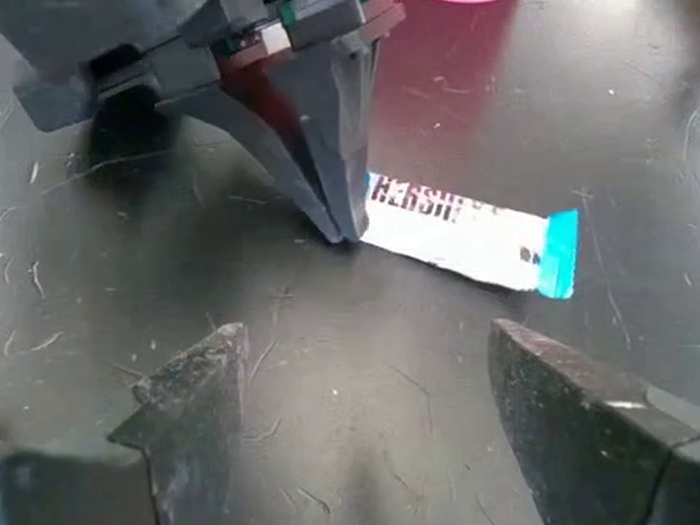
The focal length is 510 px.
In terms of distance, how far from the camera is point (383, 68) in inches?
9.93

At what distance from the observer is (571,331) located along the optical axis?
0.20 metres

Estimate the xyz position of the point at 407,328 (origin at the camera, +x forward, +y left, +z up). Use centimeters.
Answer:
(18.6, -2.0, -2.4)

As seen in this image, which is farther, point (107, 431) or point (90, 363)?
point (90, 363)

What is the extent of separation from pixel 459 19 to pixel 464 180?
111 millimetres

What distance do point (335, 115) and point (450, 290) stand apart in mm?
78

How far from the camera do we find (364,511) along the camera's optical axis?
154 mm

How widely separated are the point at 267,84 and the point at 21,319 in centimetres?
11.3

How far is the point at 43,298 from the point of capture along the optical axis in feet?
0.55

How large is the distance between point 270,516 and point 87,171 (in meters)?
0.14

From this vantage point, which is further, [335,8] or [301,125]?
[301,125]

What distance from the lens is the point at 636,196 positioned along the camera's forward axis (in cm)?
23.7

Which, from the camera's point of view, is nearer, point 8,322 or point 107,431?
point 107,431

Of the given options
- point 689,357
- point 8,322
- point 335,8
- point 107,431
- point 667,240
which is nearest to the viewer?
point 107,431

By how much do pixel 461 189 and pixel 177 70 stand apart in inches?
5.08

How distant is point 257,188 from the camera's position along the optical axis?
20.5 cm

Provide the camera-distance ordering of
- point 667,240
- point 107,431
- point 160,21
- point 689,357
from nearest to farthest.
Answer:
point 107,431 < point 160,21 < point 689,357 < point 667,240

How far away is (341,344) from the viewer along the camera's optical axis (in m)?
0.18

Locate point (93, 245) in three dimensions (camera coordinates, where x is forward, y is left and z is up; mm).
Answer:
(181, 94, 6)

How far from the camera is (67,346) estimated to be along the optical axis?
162 mm

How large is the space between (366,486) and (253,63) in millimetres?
134

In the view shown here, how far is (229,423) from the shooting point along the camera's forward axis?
8.9 centimetres

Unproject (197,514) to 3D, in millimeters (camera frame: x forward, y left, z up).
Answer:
(74, 23, -38)
